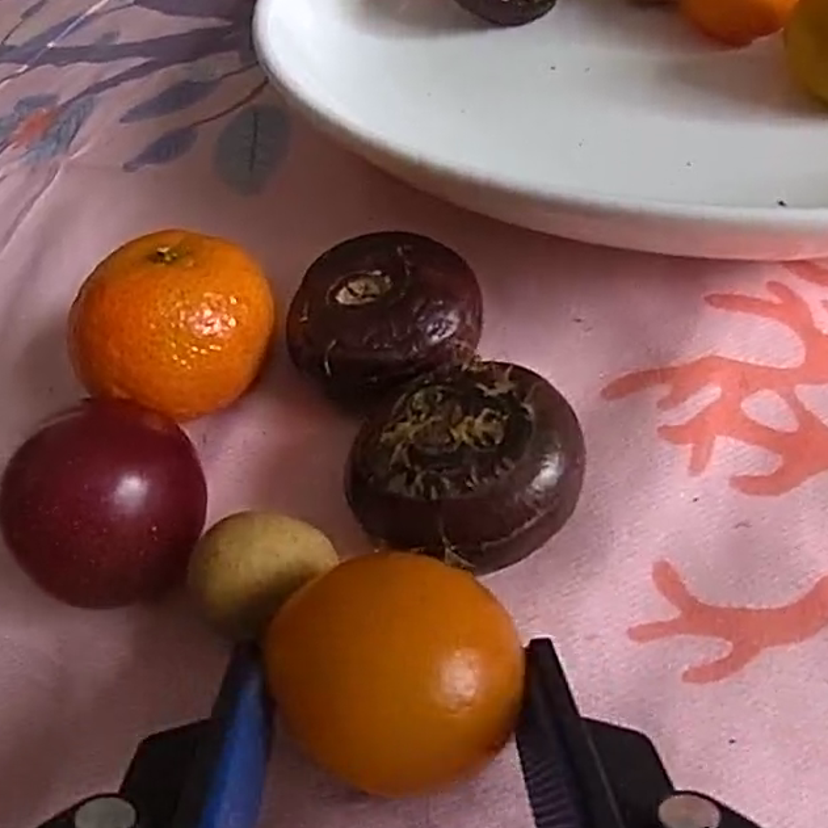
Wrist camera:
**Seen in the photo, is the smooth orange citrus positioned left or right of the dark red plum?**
right

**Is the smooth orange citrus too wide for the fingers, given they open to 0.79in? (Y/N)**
Y.

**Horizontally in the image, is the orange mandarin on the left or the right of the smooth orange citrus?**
left

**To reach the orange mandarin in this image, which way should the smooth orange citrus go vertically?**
up

